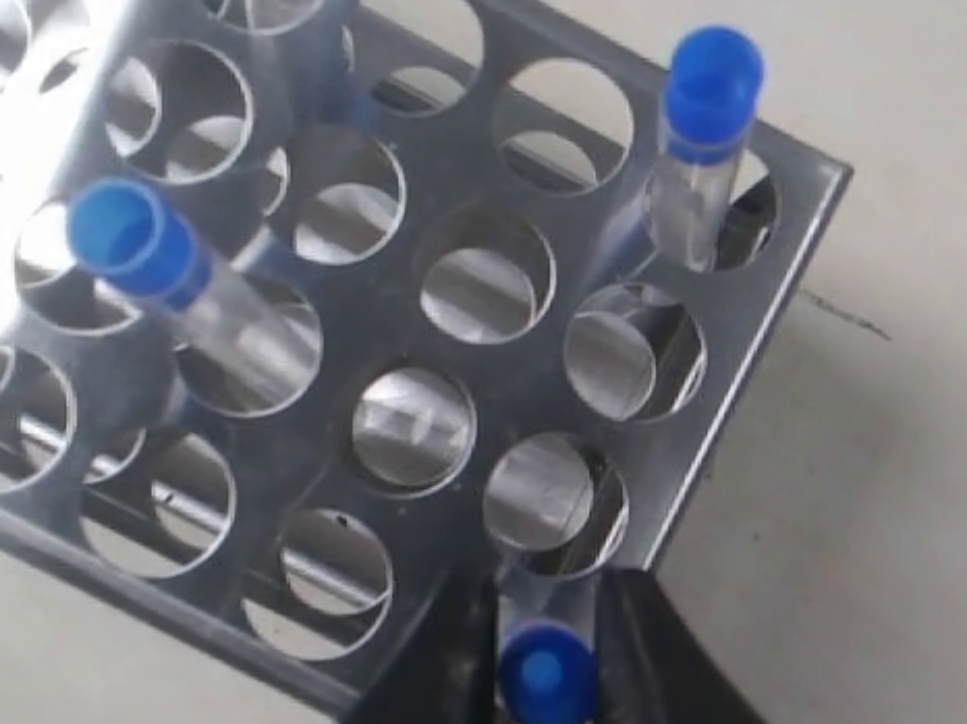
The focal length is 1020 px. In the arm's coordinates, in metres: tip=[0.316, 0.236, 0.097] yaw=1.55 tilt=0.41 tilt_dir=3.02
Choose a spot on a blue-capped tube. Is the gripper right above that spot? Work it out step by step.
Blue-capped tube: pixel (548, 681)
Spot straight below the gripper: (549, 643)
Error right in the image: about 0.000 m
Error up in the image: about -0.001 m
Image right, in the arm's axes = (cos(yaw), sin(yaw)) = (cos(1.55), sin(1.55)) = (0.021, 1.000)
Image up, in the arm's axes = (-sin(yaw), cos(yaw)) = (-1.000, 0.021)
Move = error right * image right + error up * image up = 0.000 * (0.021, 1.000) + (-0.001) * (-1.000, 0.021) = (0.001, 0.000) m
Target = tip + move = (0.316, 0.236) + (0.001, 0.000) = (0.317, 0.236) m
Distance to move = sqrt(0.001^2 + 0.000^2) = 0.001 m
Lined up (within 0.02 m)? 0.001 < 0.02, so yes
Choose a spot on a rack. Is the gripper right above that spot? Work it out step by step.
Rack: pixel (413, 94)
Spot straight below the gripper: (549, 643)
Error right in the image: about -0.021 m
Error up in the image: about 0.078 m
Image right, in the arm's axes = (cos(yaw), sin(yaw)) = (cos(1.55), sin(1.55)) = (0.021, 1.000)
Image up, in the arm's axes = (-sin(yaw), cos(yaw)) = (-1.000, 0.021)
Move = error right * image right + error up * image up = -0.021 * (0.021, 1.000) + 0.078 * (-1.000, 0.021) = (-0.078, -0.019) m
Target = tip + move = (0.316, 0.236) + (-0.078, -0.019) = (0.238, 0.217) m
Distance to move = sqrt((-0.078)^2 + (-0.019)^2) = 0.080 m
Lined up (within 0.02 m)? 0.080 >= 0.02, so no
